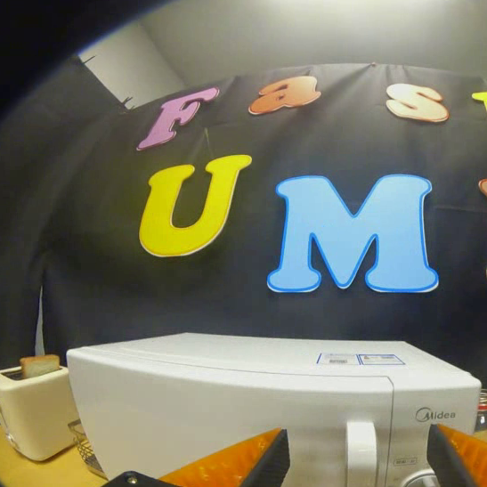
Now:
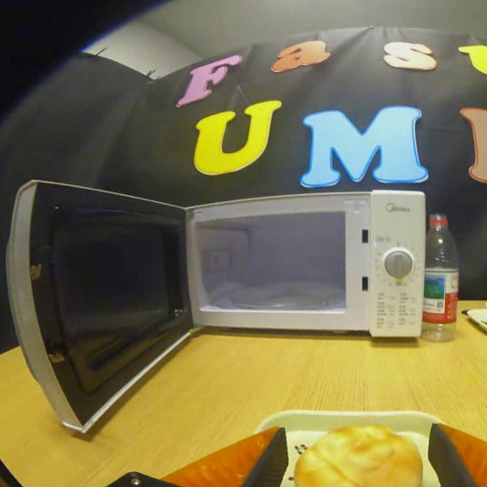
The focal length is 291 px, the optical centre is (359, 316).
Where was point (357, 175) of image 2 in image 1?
[344, 280]
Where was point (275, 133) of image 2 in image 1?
[239, 202]
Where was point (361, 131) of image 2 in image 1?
[351, 210]
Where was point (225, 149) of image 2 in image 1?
[176, 220]
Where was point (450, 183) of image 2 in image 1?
[463, 290]
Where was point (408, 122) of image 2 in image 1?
[414, 200]
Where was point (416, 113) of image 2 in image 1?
[425, 186]
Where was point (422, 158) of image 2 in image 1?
[431, 256]
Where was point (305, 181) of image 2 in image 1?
[274, 282]
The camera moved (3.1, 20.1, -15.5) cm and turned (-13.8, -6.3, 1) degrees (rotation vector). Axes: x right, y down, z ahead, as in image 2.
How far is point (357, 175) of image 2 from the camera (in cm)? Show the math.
Match in image 1: (344, 280)
Lens distortion: too large to triangulate
Estimated depth ≈ 67.5 cm
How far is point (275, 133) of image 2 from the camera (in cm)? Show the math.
Match in image 1: (239, 202)
Lens distortion: too large to triangulate
Estimated depth ≈ 66.2 cm
